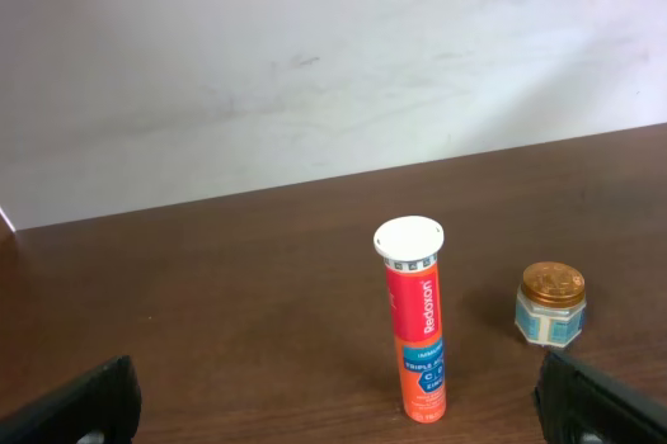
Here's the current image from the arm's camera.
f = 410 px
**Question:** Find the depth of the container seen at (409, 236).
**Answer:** 20.0 centimeters

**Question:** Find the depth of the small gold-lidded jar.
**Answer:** 27.2 centimeters

